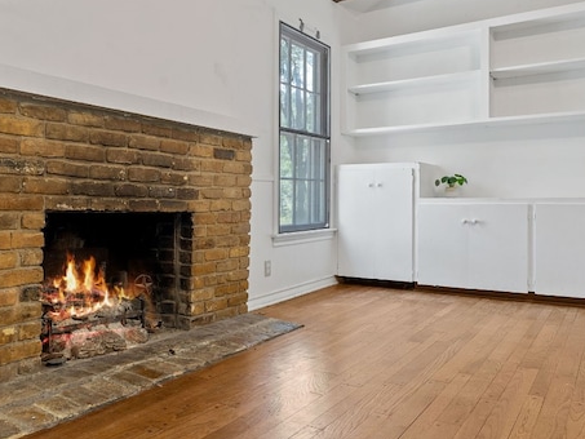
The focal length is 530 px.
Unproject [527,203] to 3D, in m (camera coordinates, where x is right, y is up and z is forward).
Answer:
(1.83, 0.13, 4.22)

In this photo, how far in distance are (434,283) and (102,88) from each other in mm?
3254

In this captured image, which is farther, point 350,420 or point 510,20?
point 510,20

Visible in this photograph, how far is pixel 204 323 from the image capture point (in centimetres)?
314

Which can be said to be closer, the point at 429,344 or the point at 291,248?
the point at 429,344

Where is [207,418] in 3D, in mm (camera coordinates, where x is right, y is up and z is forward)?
(-303, -706, 1879)

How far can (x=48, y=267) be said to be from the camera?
105 inches

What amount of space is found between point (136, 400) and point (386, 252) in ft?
10.2

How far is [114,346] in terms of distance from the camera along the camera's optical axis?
8.56ft

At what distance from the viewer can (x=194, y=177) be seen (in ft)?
10.1

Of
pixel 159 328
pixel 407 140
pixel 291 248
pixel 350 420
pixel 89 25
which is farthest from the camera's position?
pixel 407 140

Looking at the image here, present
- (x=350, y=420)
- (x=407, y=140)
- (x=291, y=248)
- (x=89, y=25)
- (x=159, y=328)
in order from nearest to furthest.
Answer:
(x=350, y=420), (x=89, y=25), (x=159, y=328), (x=291, y=248), (x=407, y=140)

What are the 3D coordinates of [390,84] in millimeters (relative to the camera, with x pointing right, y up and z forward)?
(904, 1250, 4896)

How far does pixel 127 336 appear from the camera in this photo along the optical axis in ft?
9.10

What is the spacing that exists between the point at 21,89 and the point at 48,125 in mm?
217

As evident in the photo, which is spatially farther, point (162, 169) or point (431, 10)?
point (431, 10)

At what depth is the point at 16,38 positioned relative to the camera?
2228mm

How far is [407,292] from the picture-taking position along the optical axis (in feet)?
15.1

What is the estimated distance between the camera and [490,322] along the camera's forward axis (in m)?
3.50

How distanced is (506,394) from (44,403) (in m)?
1.79

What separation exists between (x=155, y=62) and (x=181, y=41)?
0.27 meters

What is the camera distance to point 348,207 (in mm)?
4886

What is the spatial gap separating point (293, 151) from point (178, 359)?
2309 millimetres
